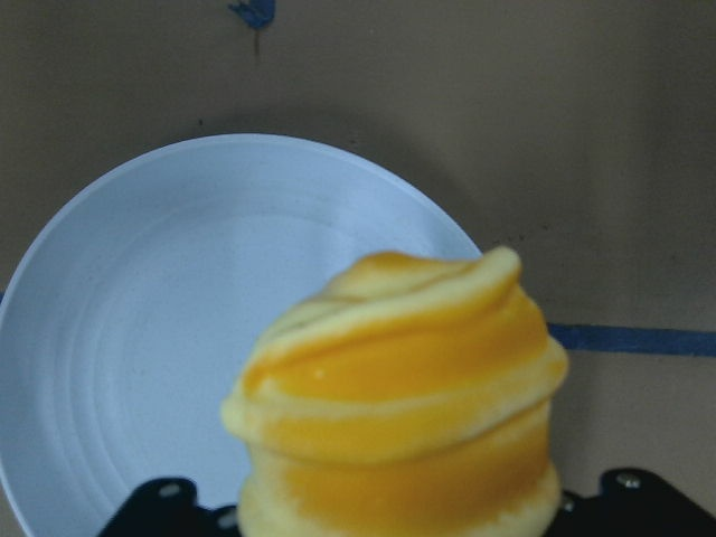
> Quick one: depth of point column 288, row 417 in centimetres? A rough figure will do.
13 cm
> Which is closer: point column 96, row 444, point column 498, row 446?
point column 498, row 446
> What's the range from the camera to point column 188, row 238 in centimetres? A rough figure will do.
20 cm
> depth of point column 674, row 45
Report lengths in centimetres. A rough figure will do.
19 cm
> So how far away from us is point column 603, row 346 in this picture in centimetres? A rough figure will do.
20 cm
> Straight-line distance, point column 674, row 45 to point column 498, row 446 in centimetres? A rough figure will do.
16 cm
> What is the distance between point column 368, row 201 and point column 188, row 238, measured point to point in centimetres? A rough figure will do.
7 cm
